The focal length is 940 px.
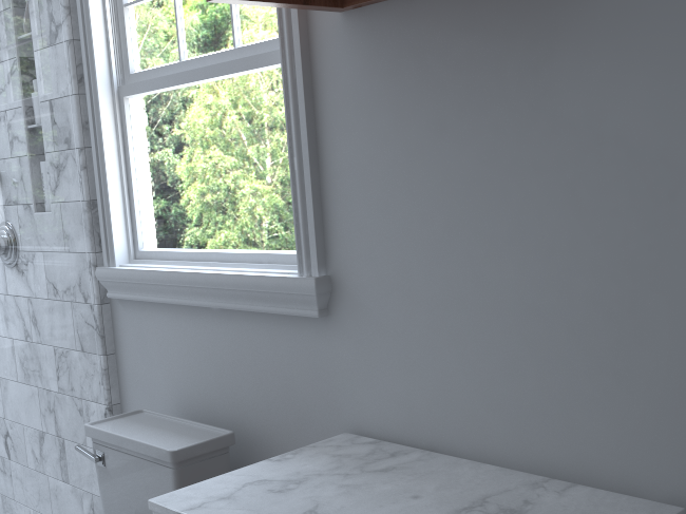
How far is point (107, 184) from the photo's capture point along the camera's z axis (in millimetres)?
2799

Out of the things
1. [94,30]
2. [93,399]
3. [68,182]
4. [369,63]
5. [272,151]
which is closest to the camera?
[369,63]

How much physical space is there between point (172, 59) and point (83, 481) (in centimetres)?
1027

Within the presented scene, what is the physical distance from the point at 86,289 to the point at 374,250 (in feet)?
12.5

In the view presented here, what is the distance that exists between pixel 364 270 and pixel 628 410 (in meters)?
0.67

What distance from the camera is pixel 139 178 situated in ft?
18.2

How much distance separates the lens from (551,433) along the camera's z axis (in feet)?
5.80

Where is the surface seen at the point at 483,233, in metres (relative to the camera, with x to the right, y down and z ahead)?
(0.27, -0.05, 1.83)

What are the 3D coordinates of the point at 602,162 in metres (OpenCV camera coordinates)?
(0.45, -0.16, 1.63)

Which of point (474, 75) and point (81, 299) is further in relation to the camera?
point (81, 299)

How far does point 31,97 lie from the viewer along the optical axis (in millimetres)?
6046

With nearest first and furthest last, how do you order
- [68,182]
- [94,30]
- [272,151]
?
1. [94,30]
2. [68,182]
3. [272,151]

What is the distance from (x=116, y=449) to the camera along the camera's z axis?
2.46m

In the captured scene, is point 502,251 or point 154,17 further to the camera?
point 154,17

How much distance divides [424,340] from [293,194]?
48 cm

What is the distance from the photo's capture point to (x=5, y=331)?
5478 mm

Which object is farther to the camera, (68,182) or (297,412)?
(68,182)

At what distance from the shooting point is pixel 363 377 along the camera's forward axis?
2127mm

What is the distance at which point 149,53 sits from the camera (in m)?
14.5

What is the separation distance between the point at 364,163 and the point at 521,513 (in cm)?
82

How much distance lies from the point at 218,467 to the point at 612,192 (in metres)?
1.25

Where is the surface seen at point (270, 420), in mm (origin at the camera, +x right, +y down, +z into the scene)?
(-186, 421, 2397)

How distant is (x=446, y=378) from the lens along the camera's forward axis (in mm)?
1944
